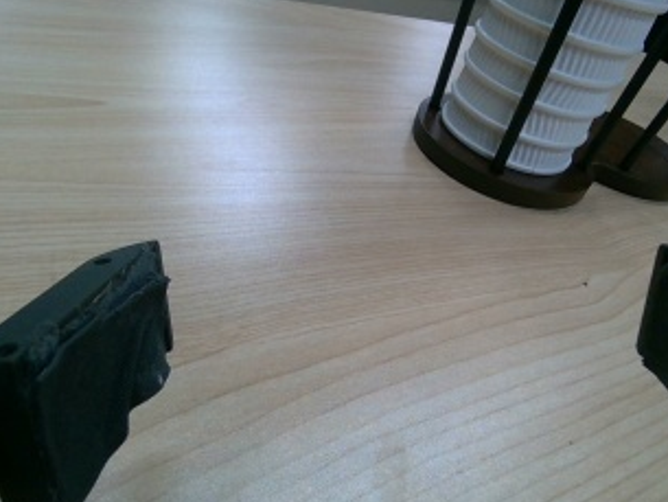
Order the surface at x=294, y=294 and the surface at x=662, y=117 by distance to the camera: which is closest? Use a full sentence.
Of the surface at x=662, y=117 and the surface at x=294, y=294, the one nearer the lens is the surface at x=294, y=294.
Please give distance of the surface at x=347, y=18 from the surface at x=662, y=117. Use a full sentence.
In the real scene, the surface at x=347, y=18 and the surface at x=662, y=117 are separated by 26.6 centimetres, point to point.
Out of the surface at x=139, y=152 and the surface at x=347, y=18, which one is the farther away? Use a full sentence.
Ranking the surface at x=139, y=152 and the surface at x=347, y=18 by depth, the farther comes out as the surface at x=347, y=18.
